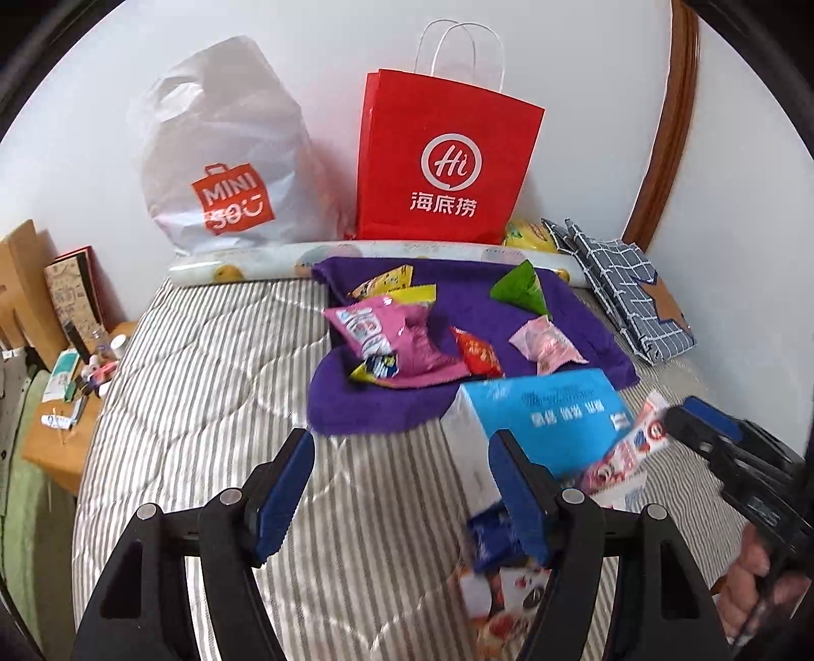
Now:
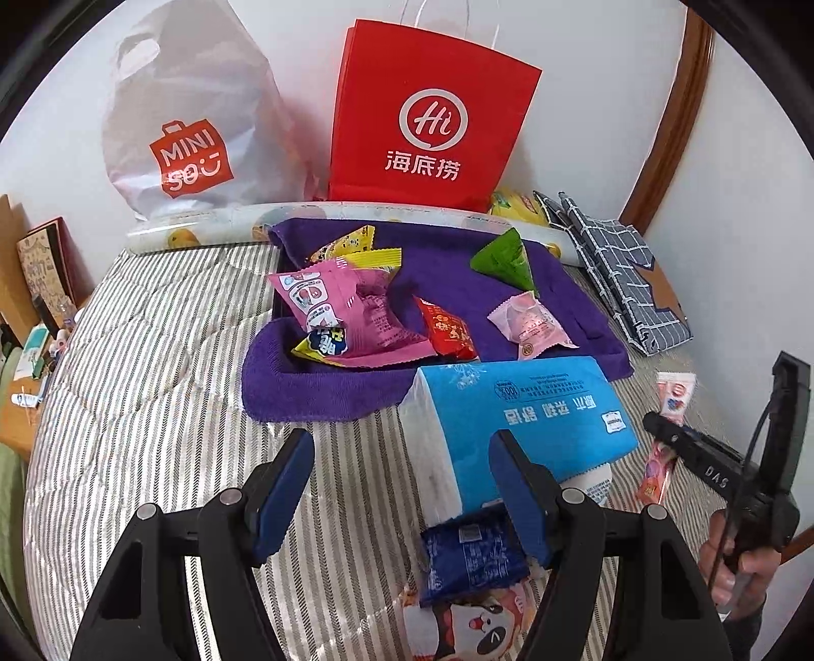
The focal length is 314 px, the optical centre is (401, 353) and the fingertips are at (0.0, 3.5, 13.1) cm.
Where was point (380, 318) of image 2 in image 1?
[424, 345]
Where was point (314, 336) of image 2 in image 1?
[369, 362]
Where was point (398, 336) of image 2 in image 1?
[439, 360]
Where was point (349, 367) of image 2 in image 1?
[399, 387]
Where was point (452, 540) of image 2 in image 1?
[494, 522]
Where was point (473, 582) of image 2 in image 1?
[515, 552]
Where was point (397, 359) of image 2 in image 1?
[438, 379]
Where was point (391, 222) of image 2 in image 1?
[420, 259]
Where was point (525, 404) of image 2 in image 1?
[546, 410]
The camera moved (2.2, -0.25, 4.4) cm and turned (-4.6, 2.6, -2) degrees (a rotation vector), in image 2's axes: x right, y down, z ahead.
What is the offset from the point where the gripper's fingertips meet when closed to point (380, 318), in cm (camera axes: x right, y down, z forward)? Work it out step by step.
In image 1: (424, 345)
Lens distortion: small
Without the rotation = (424, 345) rotated by (4.6, -2.6, 2) degrees = (410, 320)
Shift in x = 410 - 380 = 30 px
Pixels from centre = 410 - 401 = 9 px
Depth = (focal length × move right - pixels from centre × move ahead) / shift = (314 × 2.2 - 9 × 4.4) / 30 = (690.8 - 39.6) / 30 = 651.2 / 30 = 21.7 cm
Right of the camera = (x - centre x) × depth / focal length = (380 - 401) × 21.7 / 314 = -1.5 cm
Down from the camera = (y - centre y) × depth / focal length = (318 - 353) × 21.7 / 314 = -2.4 cm
Offset = (right, down, depth) - fingertips = (-1.5, -2.4, 21.7) - (0.0, 3.5, 13.1) = (-1.5, -5.9, 8.6) cm
Between the fingers? no
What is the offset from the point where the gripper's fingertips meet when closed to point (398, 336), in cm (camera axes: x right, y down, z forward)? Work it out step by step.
In image 1: (439, 360)
Lens distortion: small
Without the rotation = (439, 360) rotated by (4.6, -2.6, 2) degrees = (425, 336)
Shift in x = 425 - 398 = 27 px
Pixels from centre = 425 - 401 = 24 px
Depth = (focal length × move right - pixels from centre × move ahead) / shift = (314 × 2.2 - 24 × 4.4) / 27 = (690.8 - 105.6) / 27 = 585.2 / 27 = 21.7 cm
Right of the camera = (x - centre x) × depth / focal length = (398 - 401) × 21.7 / 314 = -0.2 cm
Down from the camera = (y - centre y) × depth / focal length = (336 - 353) × 21.7 / 314 = -1.2 cm
Offset = (right, down, depth) - fingertips = (-0.2, -1.2, 21.7) - (0.0, 3.5, 13.1) = (-0.2, -4.7, 8.6) cm
Between the fingers? no
